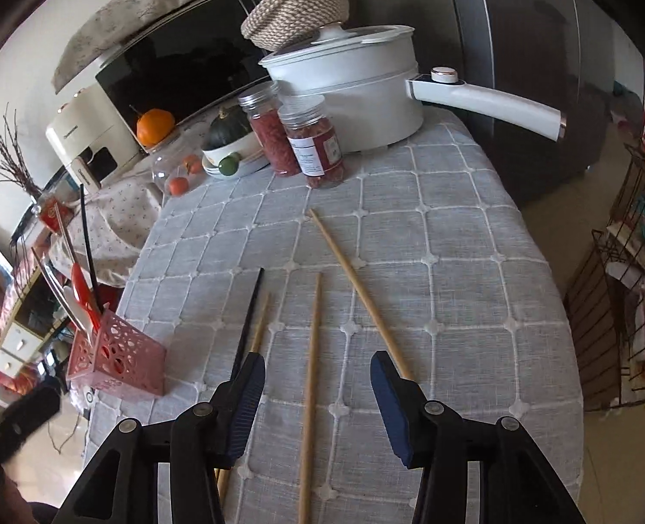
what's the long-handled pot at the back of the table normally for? It's normally used for cooking food such as soup or noodles.
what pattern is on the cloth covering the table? White grid of checks
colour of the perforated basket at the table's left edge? Pink
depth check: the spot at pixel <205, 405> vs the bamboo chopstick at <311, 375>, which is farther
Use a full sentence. Seen from the camera, of the spot at pixel <205, 405> and the bamboo chopstick at <311, 375> the further one is the bamboo chopstick at <311, 375>.
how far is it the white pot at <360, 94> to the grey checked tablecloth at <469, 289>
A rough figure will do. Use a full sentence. The distance of the white pot at <360, 94> from the grey checked tablecloth at <469, 289> is about 0.26 meters.
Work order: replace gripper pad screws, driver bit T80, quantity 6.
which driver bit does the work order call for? The work order calls for a T80 driver bit.
